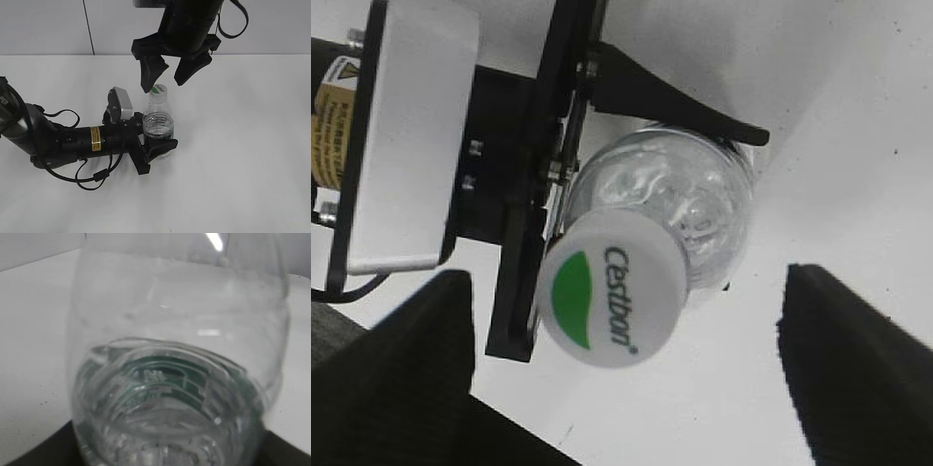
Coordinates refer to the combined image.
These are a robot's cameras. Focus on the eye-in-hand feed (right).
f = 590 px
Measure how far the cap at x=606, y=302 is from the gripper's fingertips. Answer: 0.005m.
